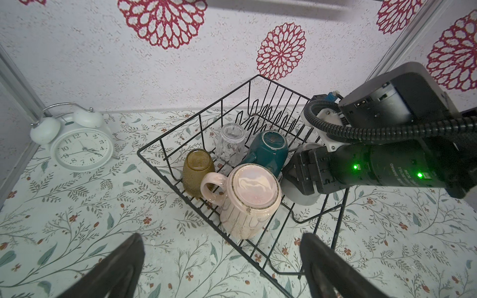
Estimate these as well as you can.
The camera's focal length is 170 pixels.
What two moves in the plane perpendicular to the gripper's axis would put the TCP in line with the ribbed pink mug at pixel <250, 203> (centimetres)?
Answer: 3.3 centimetres to the right, 8.0 centimetres down
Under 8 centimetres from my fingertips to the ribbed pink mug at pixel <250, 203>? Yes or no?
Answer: no
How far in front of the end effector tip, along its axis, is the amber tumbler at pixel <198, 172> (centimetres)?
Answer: 18.2 centimetres
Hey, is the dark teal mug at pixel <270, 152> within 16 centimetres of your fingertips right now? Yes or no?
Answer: no
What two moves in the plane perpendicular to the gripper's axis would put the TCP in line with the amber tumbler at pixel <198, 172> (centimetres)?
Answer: 5.1 centimetres to the left, 8.3 centimetres down
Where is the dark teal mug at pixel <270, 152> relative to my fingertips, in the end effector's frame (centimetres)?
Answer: 7.9 centimetres to the right, 5.7 centimetres down, 20.6 centimetres forward
